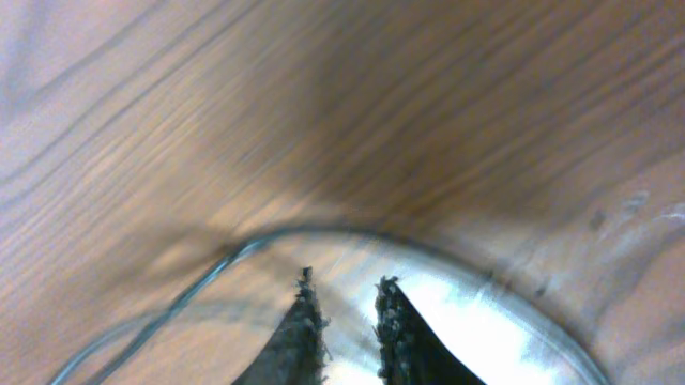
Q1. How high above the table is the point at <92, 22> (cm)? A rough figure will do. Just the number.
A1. 0

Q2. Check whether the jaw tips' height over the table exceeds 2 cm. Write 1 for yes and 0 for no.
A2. 1

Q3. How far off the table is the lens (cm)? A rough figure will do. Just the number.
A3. 13

